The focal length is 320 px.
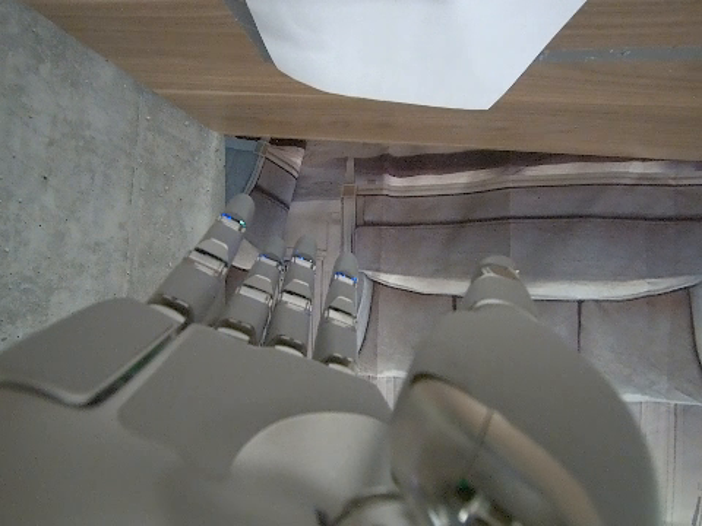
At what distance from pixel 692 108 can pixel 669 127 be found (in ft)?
0.159

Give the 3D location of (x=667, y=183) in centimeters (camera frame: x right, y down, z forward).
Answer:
(48.6, -11.3, 53.1)

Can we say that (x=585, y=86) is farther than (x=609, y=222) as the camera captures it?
No

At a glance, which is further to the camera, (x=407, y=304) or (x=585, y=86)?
(x=407, y=304)

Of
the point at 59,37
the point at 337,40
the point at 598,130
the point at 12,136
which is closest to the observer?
the point at 337,40

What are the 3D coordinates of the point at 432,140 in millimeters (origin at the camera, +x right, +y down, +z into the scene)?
(133, -187, 551)

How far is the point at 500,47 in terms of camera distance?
250 mm

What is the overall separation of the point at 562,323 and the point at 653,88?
1.016ft

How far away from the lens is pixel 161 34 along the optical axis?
0.340 m

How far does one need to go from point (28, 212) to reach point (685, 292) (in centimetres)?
88.8

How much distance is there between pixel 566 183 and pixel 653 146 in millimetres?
104

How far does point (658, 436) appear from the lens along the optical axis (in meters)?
0.528

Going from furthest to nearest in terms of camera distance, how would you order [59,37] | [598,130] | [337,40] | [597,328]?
[597,328]
[598,130]
[59,37]
[337,40]

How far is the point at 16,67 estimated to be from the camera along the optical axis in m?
0.313

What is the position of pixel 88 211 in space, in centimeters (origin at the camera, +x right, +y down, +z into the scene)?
(-33.9, -6.2, 40.1)

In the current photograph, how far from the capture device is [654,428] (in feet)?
1.734

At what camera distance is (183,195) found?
0.571 m

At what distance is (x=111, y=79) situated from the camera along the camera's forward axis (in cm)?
41.5

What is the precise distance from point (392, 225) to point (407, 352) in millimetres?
220

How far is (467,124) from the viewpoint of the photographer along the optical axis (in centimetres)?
48.1

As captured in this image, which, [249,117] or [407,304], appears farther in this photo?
[407,304]

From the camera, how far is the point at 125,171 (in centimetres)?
45.0

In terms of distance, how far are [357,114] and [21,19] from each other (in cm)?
38.3
